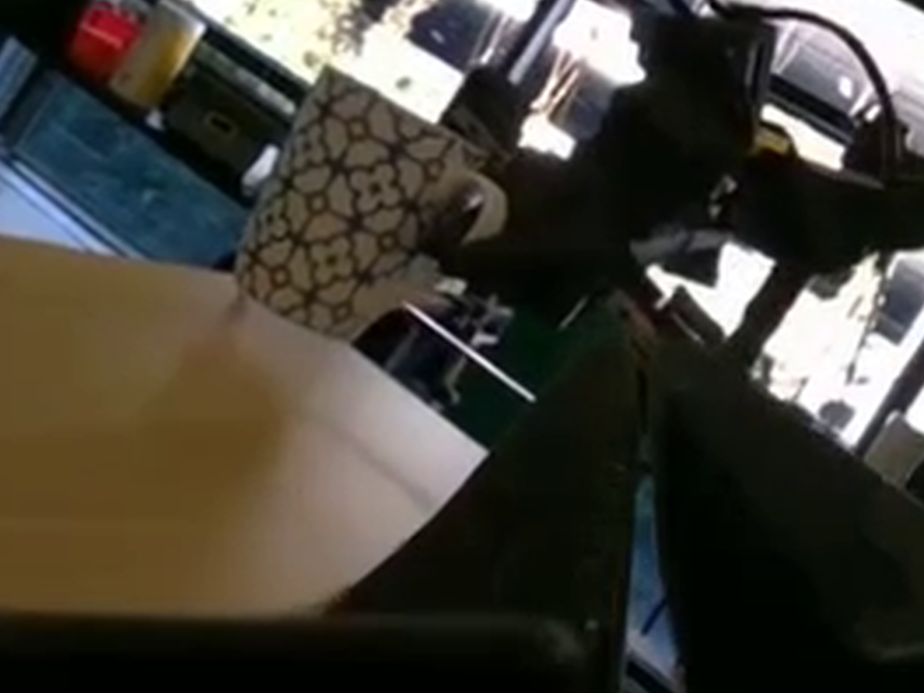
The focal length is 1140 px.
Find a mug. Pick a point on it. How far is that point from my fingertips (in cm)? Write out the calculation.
Where the fingertips would meet: at (634, 381), depth ≈ 11.0 cm
Mug: at (372, 176), depth ≈ 48.5 cm
Ahead = object depth - fingertip depth = 48.5 - 11.0 = 37.5 cm
Right of the fingertips ≈ -7.7 cm
Down from the fingertips ≈ -2.2 cm
Distance = √(ahead² + right² + down²) = √(37.5² + (-7.7)² + (-2.2)²) = 38.3 cm
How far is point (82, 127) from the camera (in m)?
3.499
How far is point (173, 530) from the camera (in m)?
0.290
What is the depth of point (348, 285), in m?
0.490
